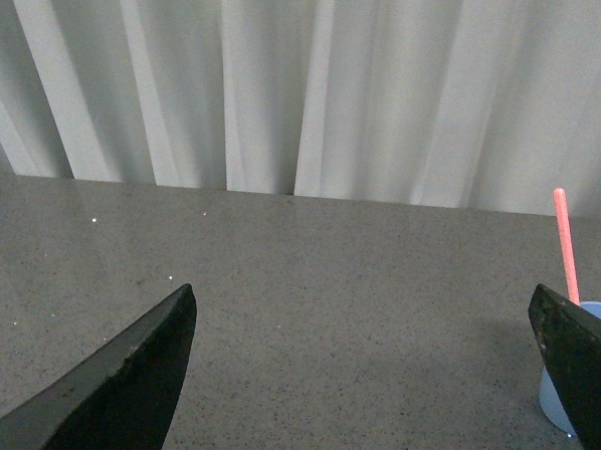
> Would you say the pinkish-red chopstick is less than 200 mm from the gripper's fingertips?
Nope.
